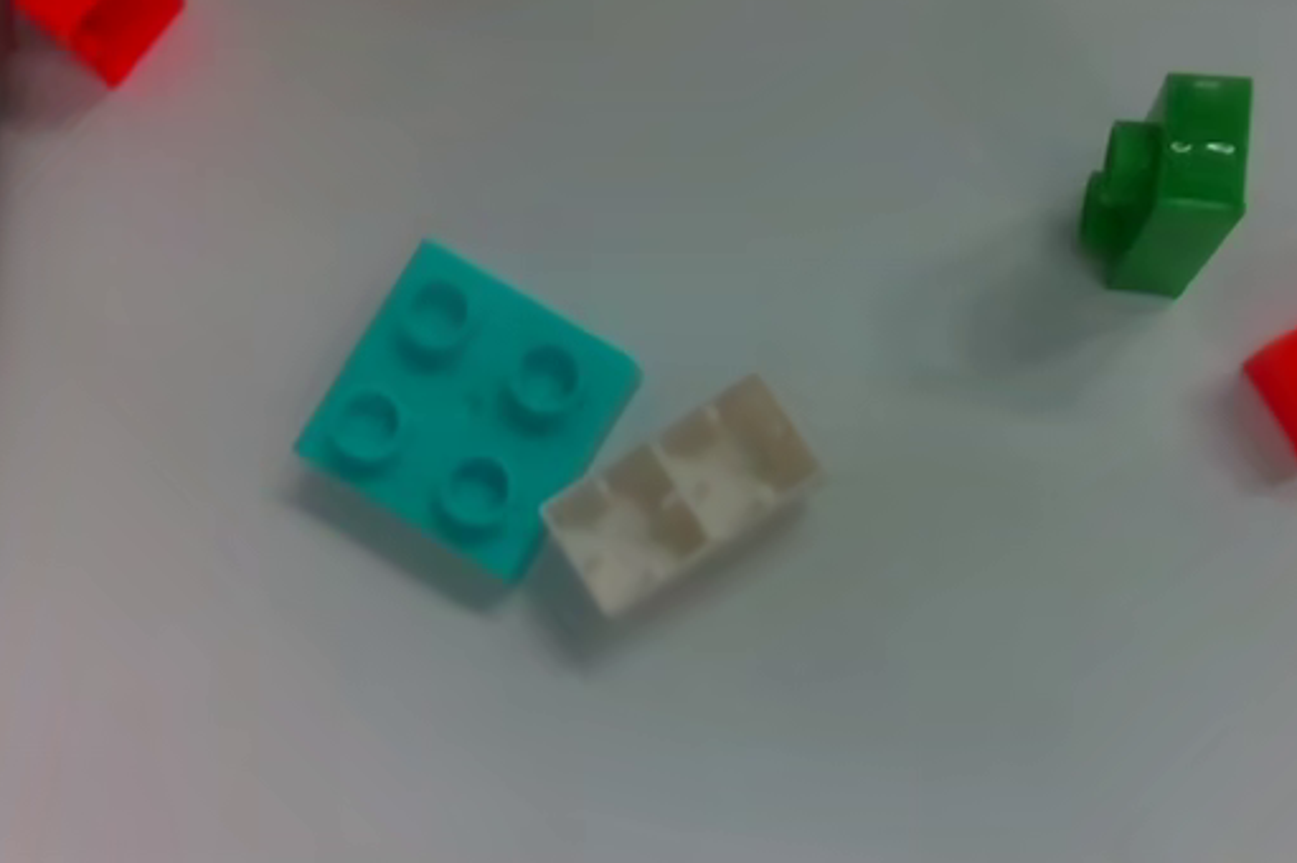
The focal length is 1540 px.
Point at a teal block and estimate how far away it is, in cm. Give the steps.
Pixel: (463, 420)
Endpoints: (401, 522), (537, 301)
Apparent span = √((537 − 401)² + (522 − 301)²) = 259 px
Actual span ≈ 3.1 cm
Distance = focal length × actual span ÷ apparent span = 1540 × 3.1 ÷ 259 = 18.4 cm
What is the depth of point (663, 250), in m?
0.197
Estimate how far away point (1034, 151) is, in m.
0.197
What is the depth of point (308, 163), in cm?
20.1
